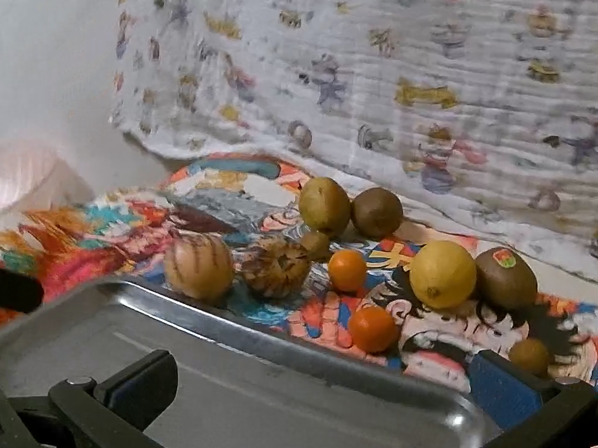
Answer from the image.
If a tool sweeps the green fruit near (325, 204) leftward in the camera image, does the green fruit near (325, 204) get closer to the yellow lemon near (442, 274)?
No
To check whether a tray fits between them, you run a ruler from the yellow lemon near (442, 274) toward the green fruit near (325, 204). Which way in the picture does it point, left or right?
Left
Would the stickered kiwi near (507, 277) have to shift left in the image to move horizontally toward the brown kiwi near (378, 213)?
Yes
